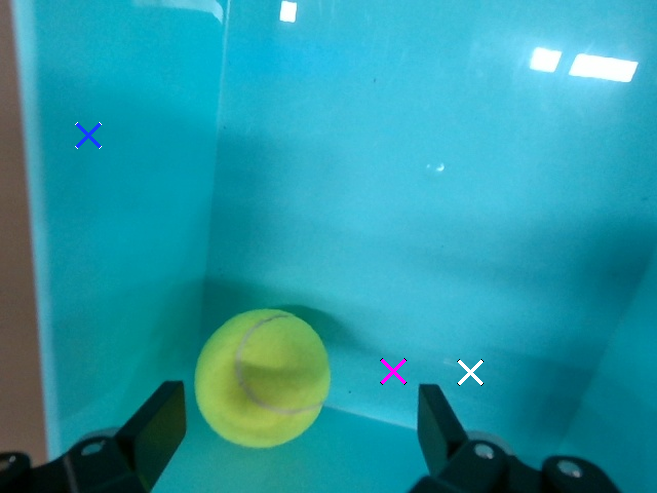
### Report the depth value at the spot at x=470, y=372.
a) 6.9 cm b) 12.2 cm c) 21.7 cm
c) 21.7 cm

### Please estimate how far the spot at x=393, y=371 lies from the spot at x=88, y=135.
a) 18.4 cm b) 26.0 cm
a) 18.4 cm

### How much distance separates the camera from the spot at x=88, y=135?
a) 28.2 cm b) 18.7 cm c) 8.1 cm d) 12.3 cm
d) 12.3 cm

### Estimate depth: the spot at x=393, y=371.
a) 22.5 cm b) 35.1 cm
a) 22.5 cm

